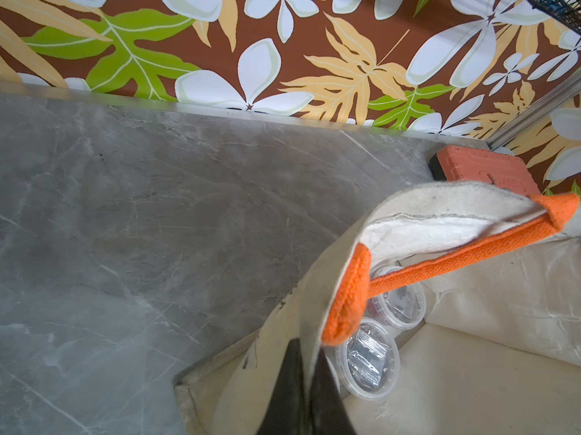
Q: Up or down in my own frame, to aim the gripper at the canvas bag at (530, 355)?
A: Down
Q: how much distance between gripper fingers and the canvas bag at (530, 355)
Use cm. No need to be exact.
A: Approx. 28 cm
